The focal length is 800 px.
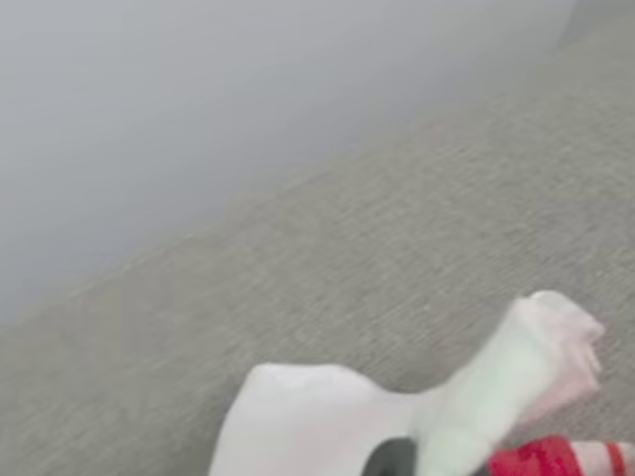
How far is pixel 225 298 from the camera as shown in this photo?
10.29 inches

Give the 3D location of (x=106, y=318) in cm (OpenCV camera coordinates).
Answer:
(-6.4, 2.5, 25.3)

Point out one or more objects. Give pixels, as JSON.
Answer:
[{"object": "white sleeve", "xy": [303, 462]}]

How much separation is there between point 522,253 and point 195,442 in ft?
0.432

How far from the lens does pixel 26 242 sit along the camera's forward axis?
36.7 centimetres

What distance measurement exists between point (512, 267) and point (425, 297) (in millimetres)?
35

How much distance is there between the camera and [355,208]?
0.956ft

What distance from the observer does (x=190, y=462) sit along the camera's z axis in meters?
0.222

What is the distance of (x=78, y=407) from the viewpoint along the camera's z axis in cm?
23.3

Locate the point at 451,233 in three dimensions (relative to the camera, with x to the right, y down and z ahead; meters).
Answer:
(0.048, -0.001, 0.286)

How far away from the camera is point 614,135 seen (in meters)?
0.331

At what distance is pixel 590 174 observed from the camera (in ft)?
1.027

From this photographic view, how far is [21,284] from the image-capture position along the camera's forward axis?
0.380 m
